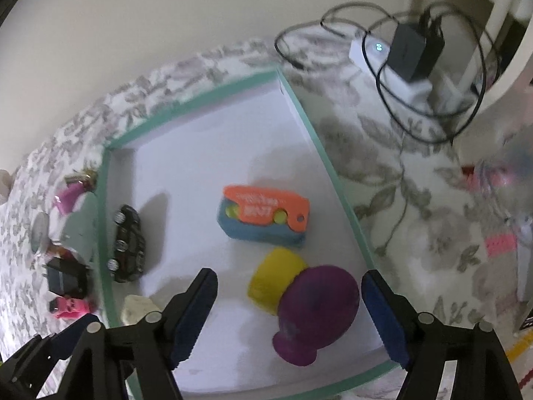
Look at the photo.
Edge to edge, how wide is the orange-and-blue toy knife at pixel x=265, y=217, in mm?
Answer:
Best guess: 41mm.
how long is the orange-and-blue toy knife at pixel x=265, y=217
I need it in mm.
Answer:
I make the orange-and-blue toy knife at pixel x=265, y=217 about 69mm.
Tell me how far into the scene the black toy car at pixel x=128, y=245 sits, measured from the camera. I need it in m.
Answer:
Roughly 0.16m from the viewpoint.
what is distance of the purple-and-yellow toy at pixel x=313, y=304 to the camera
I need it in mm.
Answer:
I'd say 111mm.
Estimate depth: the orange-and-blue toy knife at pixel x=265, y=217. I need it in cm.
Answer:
Approximately 17cm.
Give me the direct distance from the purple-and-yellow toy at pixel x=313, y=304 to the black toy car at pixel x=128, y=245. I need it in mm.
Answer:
I get 164mm.
